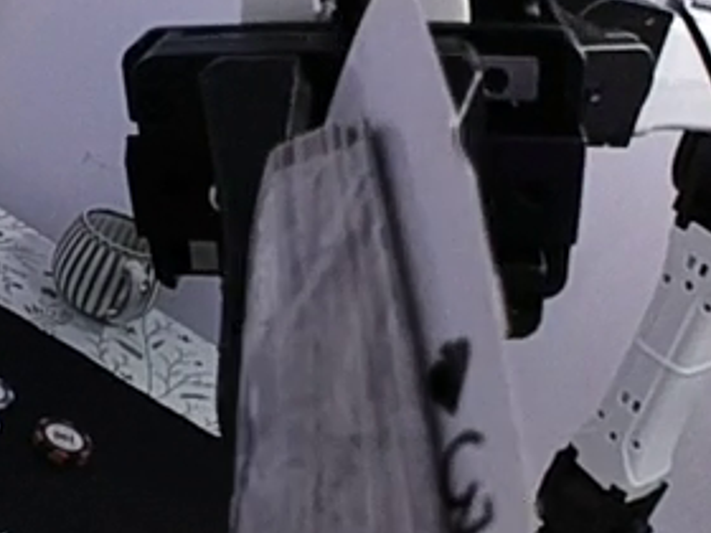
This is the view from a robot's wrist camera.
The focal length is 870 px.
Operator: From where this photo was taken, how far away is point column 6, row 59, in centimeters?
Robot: 88.7cm
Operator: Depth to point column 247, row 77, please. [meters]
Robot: 0.154m
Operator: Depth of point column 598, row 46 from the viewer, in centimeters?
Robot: 27.4cm
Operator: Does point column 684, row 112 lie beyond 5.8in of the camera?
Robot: yes
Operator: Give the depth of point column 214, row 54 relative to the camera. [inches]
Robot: 6.6in
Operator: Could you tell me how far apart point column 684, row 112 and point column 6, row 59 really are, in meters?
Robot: 0.774m
